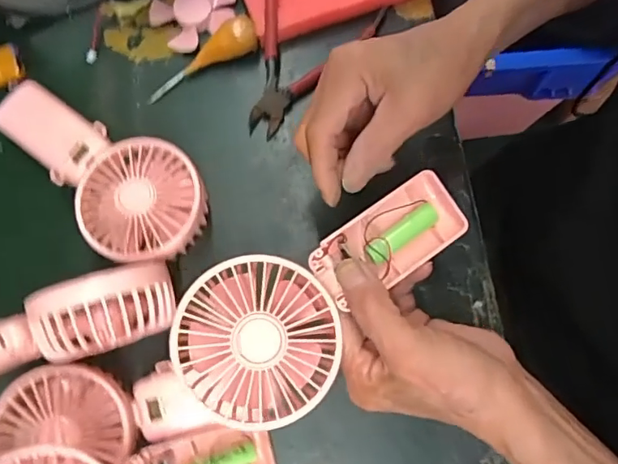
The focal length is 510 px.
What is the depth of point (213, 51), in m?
0.410
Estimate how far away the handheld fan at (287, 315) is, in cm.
28.9
